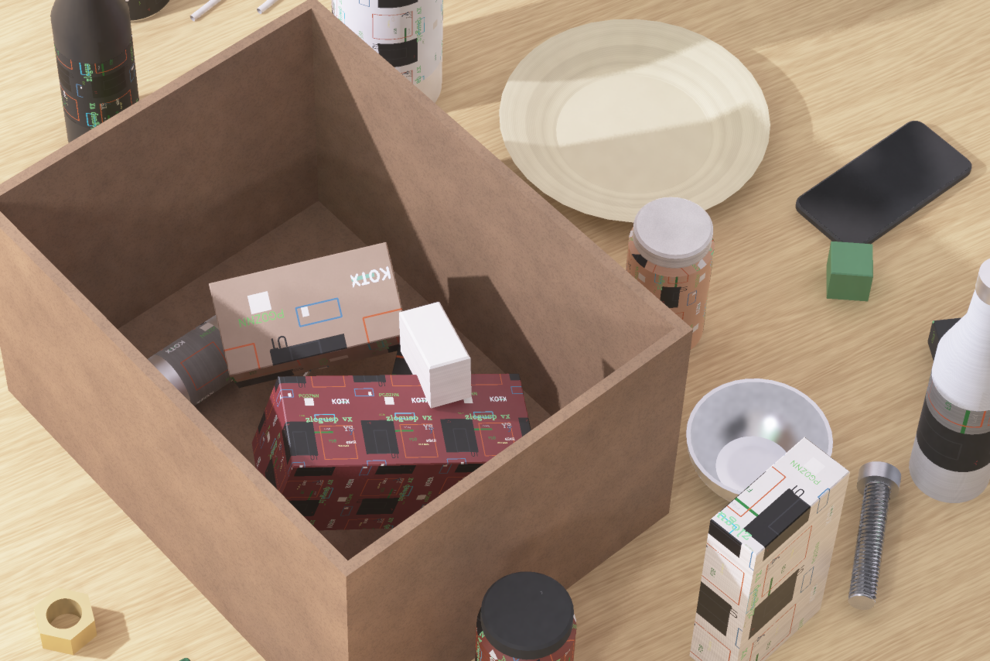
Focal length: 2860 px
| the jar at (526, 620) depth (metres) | 1.85 |
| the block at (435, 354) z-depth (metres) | 1.92 |
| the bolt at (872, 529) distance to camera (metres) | 2.05 |
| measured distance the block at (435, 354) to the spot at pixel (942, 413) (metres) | 0.37 |
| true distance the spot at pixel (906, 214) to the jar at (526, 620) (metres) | 0.57 |
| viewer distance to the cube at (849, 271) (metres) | 2.18 |
